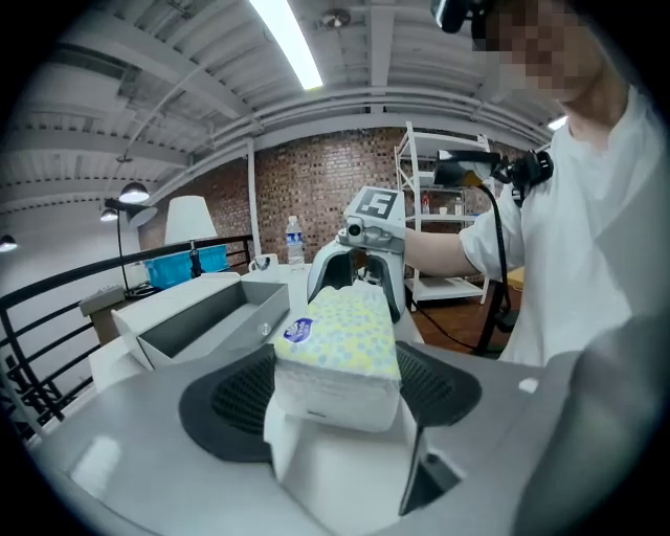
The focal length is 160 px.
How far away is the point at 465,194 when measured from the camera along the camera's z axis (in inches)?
70.73

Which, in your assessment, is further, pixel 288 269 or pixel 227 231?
pixel 227 231

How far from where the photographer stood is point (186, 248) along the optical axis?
1311 mm

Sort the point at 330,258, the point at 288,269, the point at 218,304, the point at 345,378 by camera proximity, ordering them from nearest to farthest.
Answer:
the point at 345,378 → the point at 330,258 → the point at 218,304 → the point at 288,269

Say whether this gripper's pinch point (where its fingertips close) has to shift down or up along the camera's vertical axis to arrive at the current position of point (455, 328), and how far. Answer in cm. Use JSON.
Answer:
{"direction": "down", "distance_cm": 53.9}

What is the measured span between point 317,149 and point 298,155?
30.3cm

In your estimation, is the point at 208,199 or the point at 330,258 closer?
the point at 330,258

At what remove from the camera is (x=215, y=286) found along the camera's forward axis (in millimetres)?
285

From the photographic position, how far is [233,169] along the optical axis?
2284 mm

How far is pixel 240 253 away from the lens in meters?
2.464

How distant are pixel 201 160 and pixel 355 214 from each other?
3943mm

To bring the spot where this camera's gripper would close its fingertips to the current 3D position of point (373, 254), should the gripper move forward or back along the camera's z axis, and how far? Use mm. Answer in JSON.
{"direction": "forward", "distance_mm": 100}

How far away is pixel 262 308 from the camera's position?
22.7 centimetres

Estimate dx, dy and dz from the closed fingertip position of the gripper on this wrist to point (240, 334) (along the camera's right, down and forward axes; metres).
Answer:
(-0.126, 0.030, 0.064)

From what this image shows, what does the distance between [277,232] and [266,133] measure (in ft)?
5.722

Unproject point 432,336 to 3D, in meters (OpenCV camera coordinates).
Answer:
(0.851, 0.590, 1.169)

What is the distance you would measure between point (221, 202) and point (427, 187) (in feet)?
11.258

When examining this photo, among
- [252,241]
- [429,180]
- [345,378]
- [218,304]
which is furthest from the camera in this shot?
[252,241]

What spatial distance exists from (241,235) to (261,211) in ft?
1.921

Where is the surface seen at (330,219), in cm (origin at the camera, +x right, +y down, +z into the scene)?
(-5.3, -71.0, 223.1)

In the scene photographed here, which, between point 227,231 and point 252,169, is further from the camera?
point 227,231

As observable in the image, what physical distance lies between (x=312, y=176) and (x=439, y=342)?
2.512 metres

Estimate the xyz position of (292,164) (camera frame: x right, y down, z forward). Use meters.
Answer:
(-0.631, -1.582, 2.125)

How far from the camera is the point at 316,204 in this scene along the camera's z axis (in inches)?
87.10

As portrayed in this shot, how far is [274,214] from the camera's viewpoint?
2.351 m

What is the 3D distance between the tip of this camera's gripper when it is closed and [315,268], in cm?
12.6

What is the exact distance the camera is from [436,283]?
187.0 centimetres
